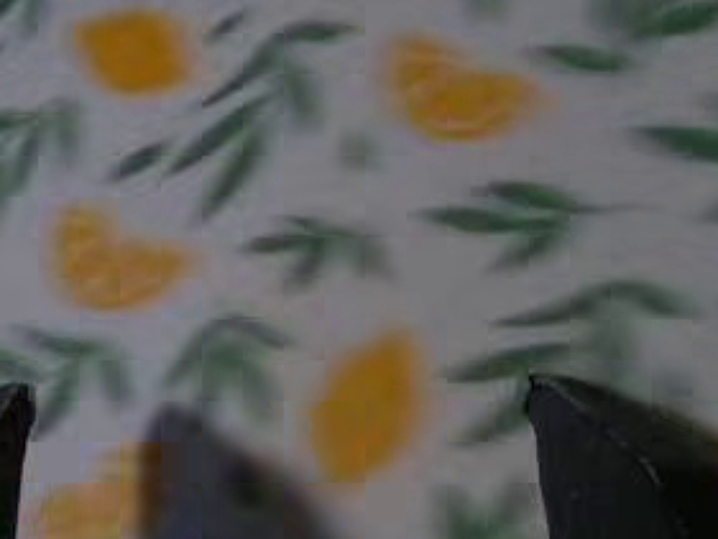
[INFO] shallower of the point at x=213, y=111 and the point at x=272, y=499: The point at x=272, y=499.
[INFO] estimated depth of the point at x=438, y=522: 11.6 cm.
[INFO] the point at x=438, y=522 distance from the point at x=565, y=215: 3.9 cm.
